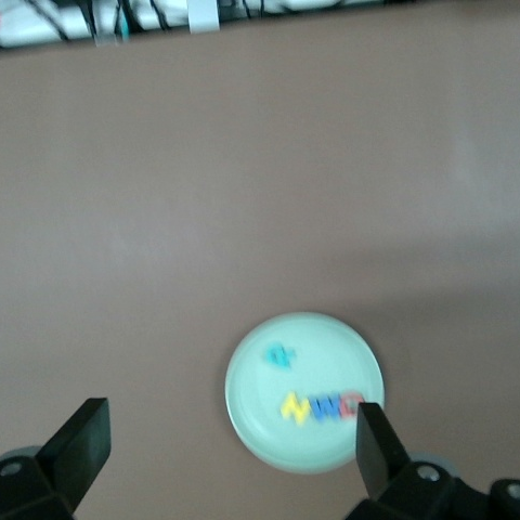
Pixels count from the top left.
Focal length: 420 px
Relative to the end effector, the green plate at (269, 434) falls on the right.
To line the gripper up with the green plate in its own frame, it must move 19.7 cm down.
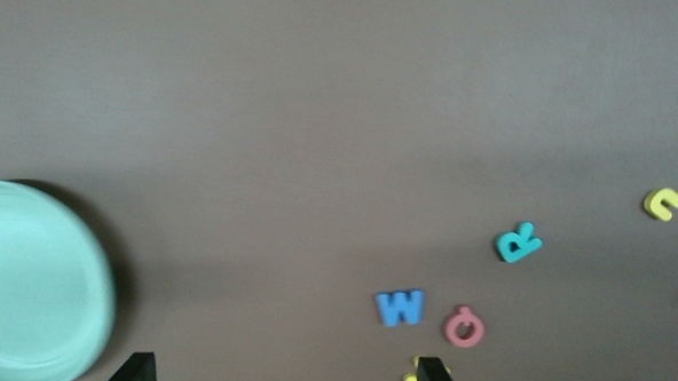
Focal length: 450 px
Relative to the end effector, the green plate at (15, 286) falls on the left.
